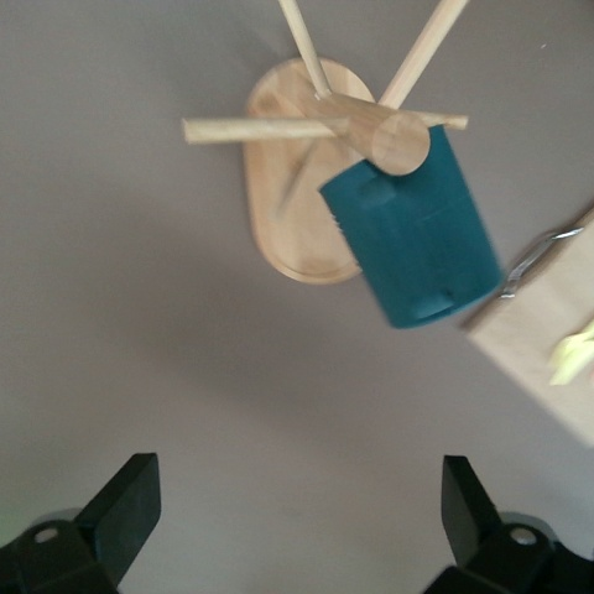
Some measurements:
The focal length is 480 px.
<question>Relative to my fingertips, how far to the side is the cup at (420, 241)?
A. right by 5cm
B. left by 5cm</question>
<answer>A</answer>
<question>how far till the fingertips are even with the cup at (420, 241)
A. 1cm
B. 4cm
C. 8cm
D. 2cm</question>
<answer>C</answer>
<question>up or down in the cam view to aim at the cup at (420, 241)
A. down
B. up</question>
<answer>B</answer>
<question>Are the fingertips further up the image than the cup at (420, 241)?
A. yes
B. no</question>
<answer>B</answer>
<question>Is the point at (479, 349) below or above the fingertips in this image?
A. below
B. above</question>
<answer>B</answer>
